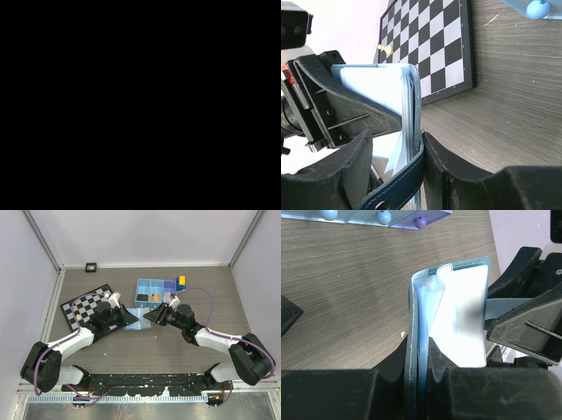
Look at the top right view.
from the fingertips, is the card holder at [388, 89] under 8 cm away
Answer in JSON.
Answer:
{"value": true}
